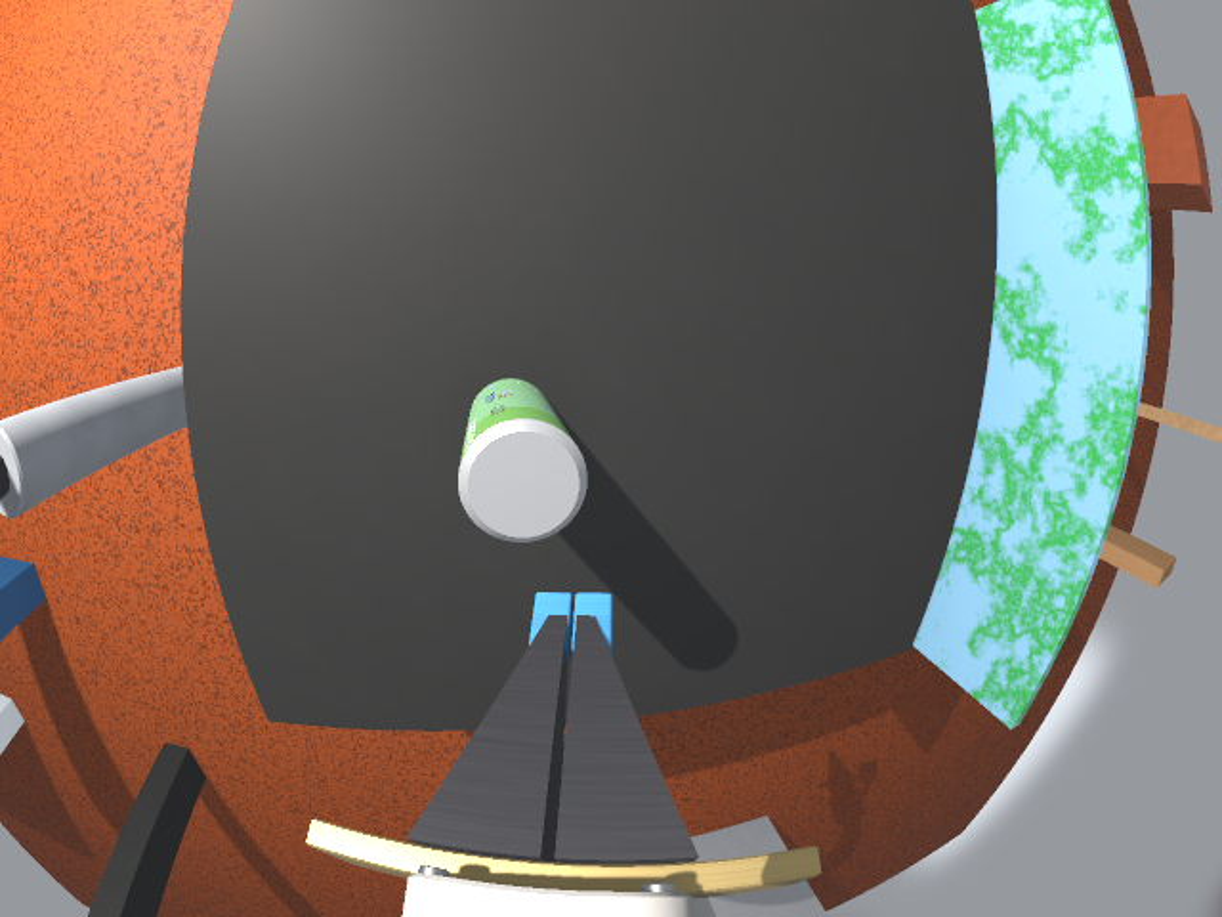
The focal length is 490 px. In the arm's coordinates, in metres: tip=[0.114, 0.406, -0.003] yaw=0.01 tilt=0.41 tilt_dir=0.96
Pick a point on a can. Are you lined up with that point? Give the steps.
Can: pixel (520, 465)
Going straight down, the gripper lands at: (541, 494)
Error right in the picture ≈ -0.008 m
Error up in the picture ≈ 0.013 m
Picture right, in the arm's axes = (cos(yaw), sin(yaw)) = (cos(0.01), sin(0.01)) = (1.000, 0.010)
Picture up, in the arm's axes = (-sin(yaw), cos(yaw)) = (-0.010, 1.000)
Move = error right * picture right + error up * picture up = -0.008 * (1.000, 0.010) + 0.013 * (-0.010, 1.000) = (-0.008, 0.013) m
Goal = tip + move = (0.114, 0.406) + (-0.008, 0.013) = (0.106, 0.419) m
Length of the move = sqrt((-0.008)^2 + 0.013^2) = 0.015 m
Lined up (within 0.02 m)? 0.015 < 0.02, so yes
